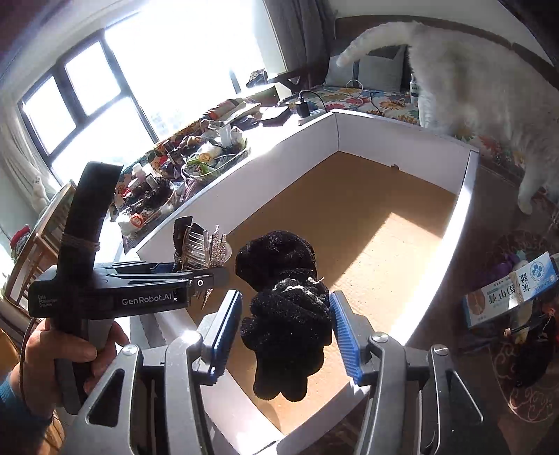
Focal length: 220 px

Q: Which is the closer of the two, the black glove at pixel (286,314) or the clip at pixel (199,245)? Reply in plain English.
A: The black glove is closer.
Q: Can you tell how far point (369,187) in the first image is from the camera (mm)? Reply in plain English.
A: About 355 millimetres.
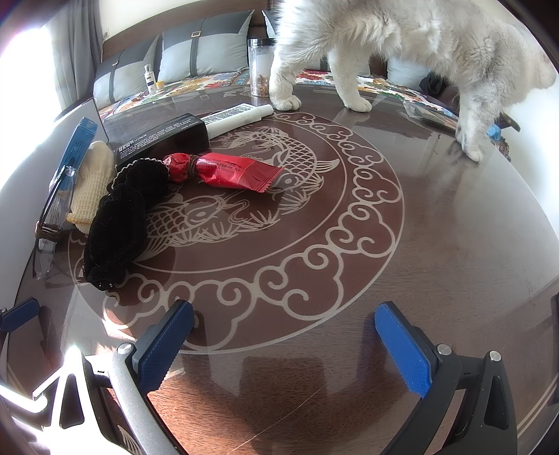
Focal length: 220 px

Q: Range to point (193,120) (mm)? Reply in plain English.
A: About 191 millimetres from the camera.
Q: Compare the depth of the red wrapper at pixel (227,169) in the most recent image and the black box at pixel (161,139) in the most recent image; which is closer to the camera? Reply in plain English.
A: That would be the red wrapper.
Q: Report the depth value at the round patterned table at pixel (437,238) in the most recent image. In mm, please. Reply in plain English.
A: Maybe 144 millimetres.
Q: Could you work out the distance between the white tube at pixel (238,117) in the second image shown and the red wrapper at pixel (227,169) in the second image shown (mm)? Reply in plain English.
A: Close to 136 millimetres.
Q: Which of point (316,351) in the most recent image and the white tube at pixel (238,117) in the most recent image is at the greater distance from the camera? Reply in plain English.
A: The white tube at pixel (238,117) in the most recent image, it's more distant.
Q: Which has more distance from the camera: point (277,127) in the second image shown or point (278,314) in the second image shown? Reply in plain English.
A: The more distant is point (277,127) in the second image shown.
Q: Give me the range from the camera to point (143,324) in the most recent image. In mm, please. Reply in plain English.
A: 105 millimetres, roughly.
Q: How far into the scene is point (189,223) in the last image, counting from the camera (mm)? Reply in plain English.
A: Roughly 152 millimetres from the viewpoint.
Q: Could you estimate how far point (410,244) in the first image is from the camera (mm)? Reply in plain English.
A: 265 millimetres.
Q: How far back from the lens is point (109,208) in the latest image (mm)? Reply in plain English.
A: I'd estimate 105 millimetres.
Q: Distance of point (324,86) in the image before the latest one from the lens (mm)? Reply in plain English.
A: About 1234 millimetres.
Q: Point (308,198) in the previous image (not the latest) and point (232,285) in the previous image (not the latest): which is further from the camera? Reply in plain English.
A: I think point (308,198) in the previous image (not the latest).
